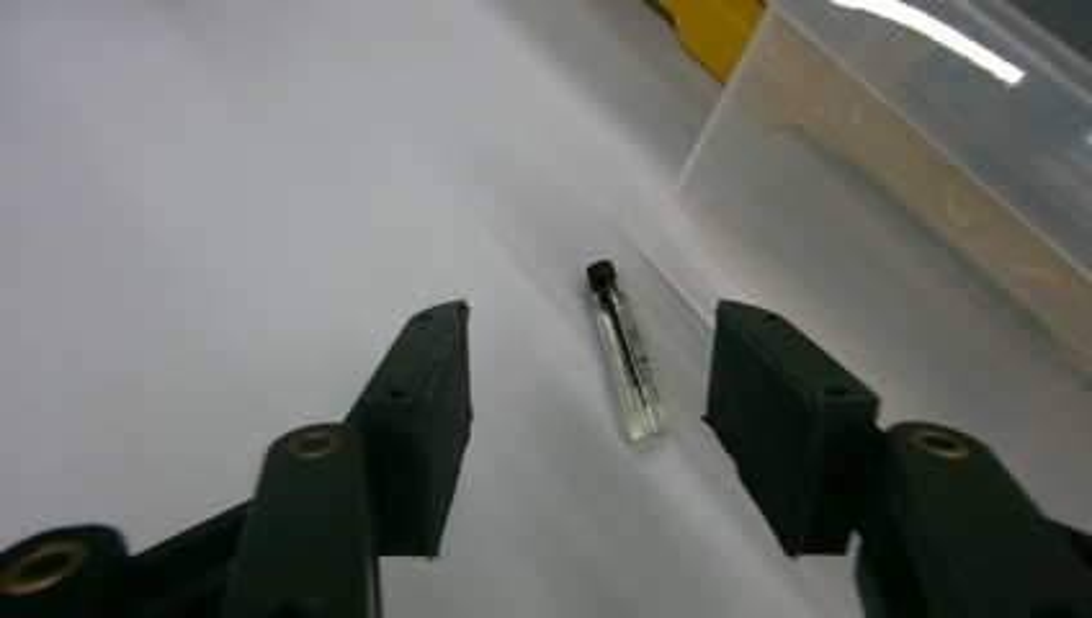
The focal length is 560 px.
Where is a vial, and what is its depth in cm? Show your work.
Location: (627, 354)
Endpoints: (598, 261), (650, 436)
Span in the image = √((650 − 598)² + (436 − 261)²) = 183 px
True span ≈ 5.1 cm
Distance from the camera = focal length × true span / span in the image = 560 × 5.1 / 183 = 15.6 cm
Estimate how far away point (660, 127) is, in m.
0.201
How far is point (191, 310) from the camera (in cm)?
14.5
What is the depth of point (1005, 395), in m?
0.171
